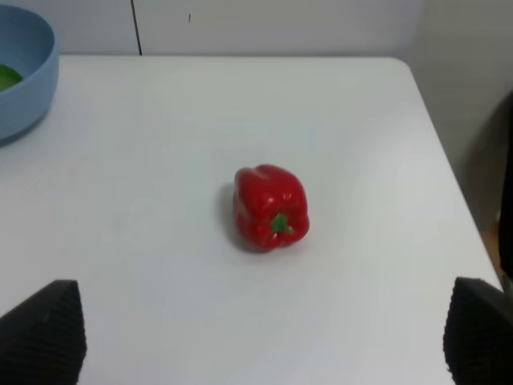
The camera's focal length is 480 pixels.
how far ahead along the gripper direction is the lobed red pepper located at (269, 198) About 31.1 centimetres along the axis.
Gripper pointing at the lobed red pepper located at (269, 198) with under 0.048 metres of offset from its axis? No.
